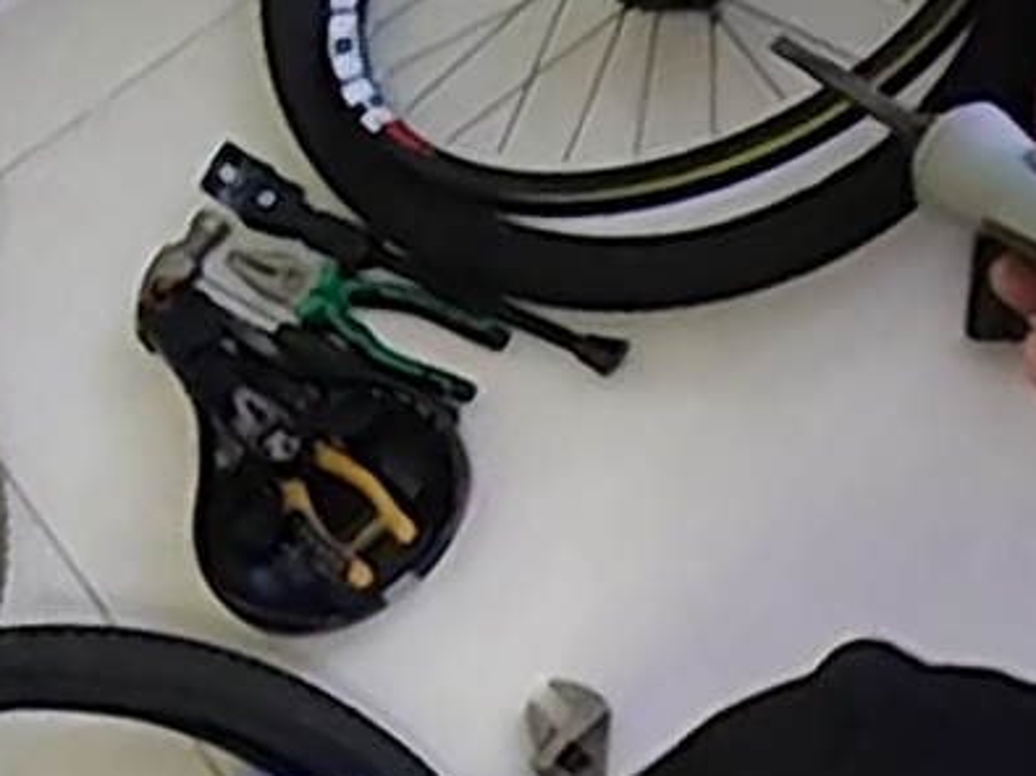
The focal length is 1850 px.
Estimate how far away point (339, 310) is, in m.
1.11
